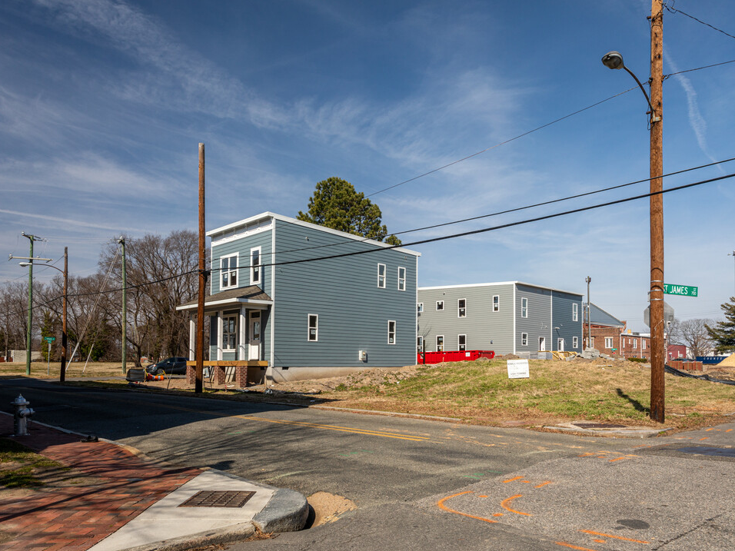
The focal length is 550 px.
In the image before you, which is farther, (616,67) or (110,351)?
(110,351)

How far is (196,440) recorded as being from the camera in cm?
1118

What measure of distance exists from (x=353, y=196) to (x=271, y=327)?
28.7 metres

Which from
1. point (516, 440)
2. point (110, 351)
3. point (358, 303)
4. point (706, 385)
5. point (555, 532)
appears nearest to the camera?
point (555, 532)

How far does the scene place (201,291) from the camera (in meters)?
24.8

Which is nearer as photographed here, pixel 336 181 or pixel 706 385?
pixel 706 385

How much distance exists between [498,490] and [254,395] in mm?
17270

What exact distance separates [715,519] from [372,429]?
300 inches

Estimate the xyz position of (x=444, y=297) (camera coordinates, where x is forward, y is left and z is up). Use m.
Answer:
(51.98, -7.30, -2.04)

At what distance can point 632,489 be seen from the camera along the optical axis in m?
6.80

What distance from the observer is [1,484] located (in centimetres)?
704

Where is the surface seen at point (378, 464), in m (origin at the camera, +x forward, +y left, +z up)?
(8.62, -0.18, -2.96)

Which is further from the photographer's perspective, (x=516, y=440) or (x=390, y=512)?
(x=516, y=440)

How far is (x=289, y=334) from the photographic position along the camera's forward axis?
29938mm

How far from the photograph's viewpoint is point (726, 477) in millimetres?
7288

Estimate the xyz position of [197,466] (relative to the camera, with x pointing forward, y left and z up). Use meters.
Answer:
(8.71, 2.68, -3.00)

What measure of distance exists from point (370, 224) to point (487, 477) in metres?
49.6

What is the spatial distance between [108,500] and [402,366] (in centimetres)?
3115

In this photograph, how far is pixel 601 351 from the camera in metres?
66.9

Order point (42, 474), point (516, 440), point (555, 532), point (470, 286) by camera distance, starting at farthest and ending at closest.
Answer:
point (470, 286)
point (516, 440)
point (42, 474)
point (555, 532)

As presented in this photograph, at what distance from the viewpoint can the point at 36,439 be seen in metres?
11.2

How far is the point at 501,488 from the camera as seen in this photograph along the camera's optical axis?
6.97 m

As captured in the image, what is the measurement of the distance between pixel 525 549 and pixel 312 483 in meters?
3.48
